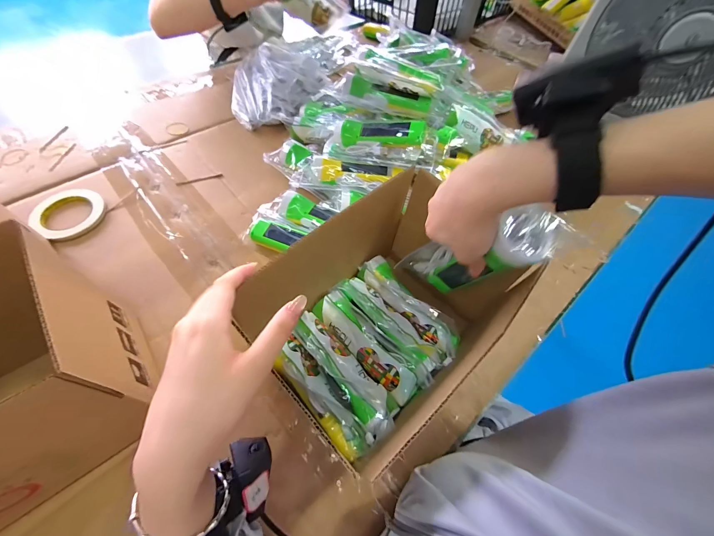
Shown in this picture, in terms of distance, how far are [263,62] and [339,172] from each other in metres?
0.38

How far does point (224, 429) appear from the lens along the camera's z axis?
0.655 feet

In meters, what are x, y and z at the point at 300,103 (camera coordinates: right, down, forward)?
(-0.126, -0.366, 0.689)

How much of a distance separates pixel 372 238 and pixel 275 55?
1.834 feet

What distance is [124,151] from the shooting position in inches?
25.14

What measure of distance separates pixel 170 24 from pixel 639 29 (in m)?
0.99

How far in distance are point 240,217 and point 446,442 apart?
48.7 cm

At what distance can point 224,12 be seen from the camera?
68.6 cm

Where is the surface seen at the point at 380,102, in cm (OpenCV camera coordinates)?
(4.3, -30.8, 57.7)

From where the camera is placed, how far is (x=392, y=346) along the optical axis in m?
0.39

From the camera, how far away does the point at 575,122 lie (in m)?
0.19

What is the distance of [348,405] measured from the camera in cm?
36.5

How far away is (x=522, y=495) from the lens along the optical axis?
200mm

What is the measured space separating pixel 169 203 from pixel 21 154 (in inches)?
13.69

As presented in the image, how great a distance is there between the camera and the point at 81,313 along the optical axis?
0.31 meters

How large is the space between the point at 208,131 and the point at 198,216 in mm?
259

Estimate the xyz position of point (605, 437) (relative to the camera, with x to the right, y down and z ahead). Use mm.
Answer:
(171, 116, 213)

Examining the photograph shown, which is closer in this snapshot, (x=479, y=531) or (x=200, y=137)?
(x=479, y=531)

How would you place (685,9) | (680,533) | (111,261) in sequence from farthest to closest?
(685,9), (111,261), (680,533)

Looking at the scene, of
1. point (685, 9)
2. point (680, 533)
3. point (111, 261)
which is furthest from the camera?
point (685, 9)

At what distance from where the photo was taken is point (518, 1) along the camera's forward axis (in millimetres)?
1073

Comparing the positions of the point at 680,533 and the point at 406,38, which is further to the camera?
the point at 406,38
